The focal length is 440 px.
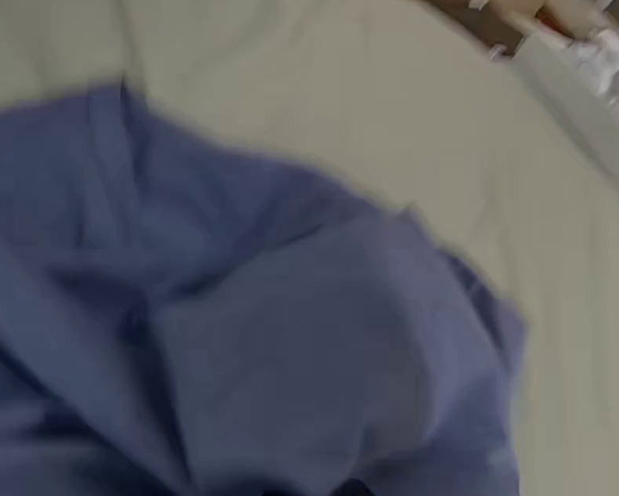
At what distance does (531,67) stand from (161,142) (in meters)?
0.532

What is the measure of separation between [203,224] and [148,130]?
0.069 meters

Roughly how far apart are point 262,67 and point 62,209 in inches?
7.70

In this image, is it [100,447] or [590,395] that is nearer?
[100,447]

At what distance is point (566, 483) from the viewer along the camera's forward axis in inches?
7.96

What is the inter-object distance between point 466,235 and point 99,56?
0.281 m

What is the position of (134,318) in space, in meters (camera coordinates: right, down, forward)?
(-0.070, 0.027, 0.167)

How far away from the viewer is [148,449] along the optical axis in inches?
5.08

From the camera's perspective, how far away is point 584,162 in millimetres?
448

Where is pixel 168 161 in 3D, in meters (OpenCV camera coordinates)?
(-0.071, -0.045, 0.216)

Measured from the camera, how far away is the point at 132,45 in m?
0.292

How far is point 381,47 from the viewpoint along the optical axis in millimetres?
413

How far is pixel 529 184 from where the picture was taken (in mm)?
362

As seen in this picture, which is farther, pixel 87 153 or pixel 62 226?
pixel 87 153

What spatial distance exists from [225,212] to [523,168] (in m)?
0.293

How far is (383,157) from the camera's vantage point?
303mm

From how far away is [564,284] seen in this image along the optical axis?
299 millimetres

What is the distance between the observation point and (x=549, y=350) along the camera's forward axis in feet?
0.836

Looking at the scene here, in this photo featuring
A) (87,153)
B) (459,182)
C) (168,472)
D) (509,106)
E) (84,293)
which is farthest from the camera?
(509,106)

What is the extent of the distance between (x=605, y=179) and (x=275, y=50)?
1.287 feet

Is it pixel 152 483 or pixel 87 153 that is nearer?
pixel 152 483

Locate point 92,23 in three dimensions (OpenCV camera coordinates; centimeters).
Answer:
(-16.7, -18.0, 29.8)

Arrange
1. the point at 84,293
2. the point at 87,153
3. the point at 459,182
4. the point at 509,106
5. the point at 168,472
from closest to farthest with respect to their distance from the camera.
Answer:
1. the point at 168,472
2. the point at 84,293
3. the point at 87,153
4. the point at 459,182
5. the point at 509,106
